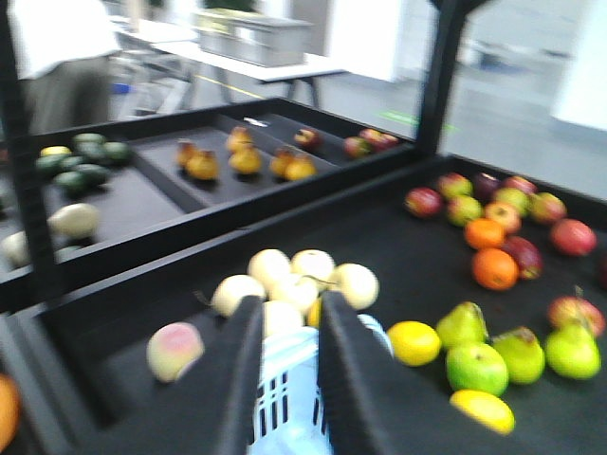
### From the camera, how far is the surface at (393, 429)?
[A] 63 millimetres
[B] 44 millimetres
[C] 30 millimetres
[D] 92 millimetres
A

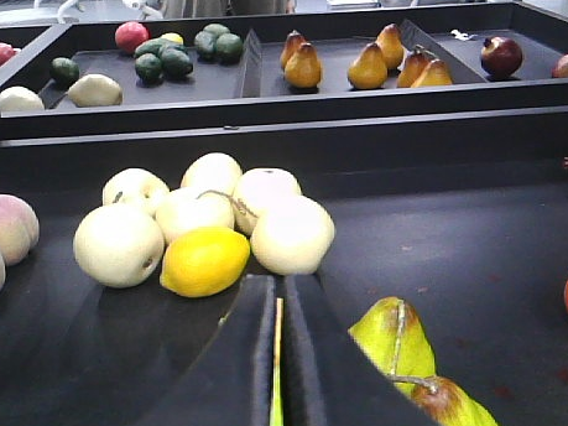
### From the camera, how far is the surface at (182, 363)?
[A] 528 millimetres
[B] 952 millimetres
A

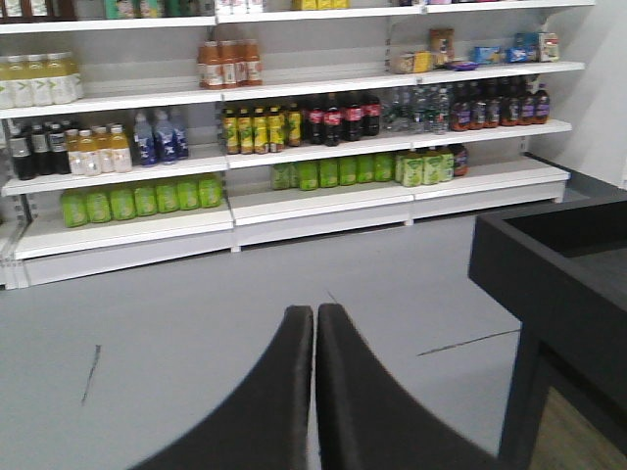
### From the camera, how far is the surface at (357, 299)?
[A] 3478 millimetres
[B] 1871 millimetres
B

